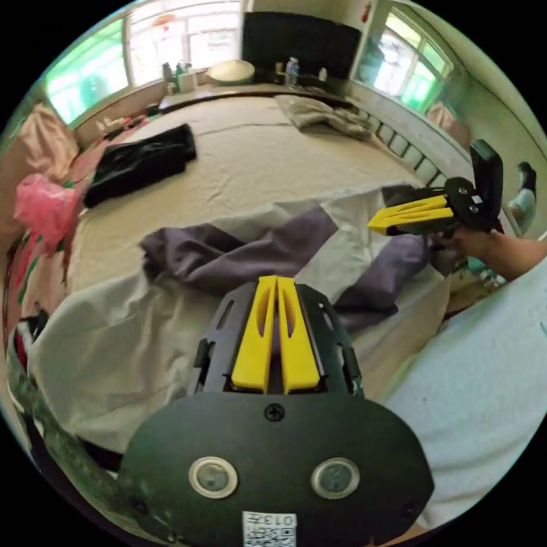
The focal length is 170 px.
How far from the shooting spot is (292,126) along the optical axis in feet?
1.732

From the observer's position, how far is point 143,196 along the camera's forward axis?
0.327 metres

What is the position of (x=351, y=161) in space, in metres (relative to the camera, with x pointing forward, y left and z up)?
(0.469, -0.260, 0.380)

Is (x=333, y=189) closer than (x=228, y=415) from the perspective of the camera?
No

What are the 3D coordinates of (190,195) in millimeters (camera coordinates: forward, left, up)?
(335, 186, 175)

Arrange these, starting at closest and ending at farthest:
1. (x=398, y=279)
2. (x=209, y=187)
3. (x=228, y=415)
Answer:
1. (x=228, y=415)
2. (x=398, y=279)
3. (x=209, y=187)

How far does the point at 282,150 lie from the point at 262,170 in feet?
0.437

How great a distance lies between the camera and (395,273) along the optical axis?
0.809ft

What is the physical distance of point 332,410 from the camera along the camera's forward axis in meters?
0.043

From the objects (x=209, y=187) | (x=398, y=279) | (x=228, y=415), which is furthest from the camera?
(x=209, y=187)

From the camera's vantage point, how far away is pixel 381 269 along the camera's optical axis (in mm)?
248

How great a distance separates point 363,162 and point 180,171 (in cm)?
58.4

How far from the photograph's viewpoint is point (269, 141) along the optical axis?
1.493 ft

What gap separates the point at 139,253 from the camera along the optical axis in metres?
0.272

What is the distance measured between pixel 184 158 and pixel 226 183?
0.502 feet

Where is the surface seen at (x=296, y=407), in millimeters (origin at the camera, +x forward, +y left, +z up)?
(45, -7, -43)

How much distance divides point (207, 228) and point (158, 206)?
18.6 centimetres

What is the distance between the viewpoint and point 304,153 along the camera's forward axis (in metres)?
0.446

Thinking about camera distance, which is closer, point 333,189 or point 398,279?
point 398,279

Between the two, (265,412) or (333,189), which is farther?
(333,189)

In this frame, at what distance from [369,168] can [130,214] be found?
718 millimetres

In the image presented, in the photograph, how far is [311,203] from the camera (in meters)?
0.309

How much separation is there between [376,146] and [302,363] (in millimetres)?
939
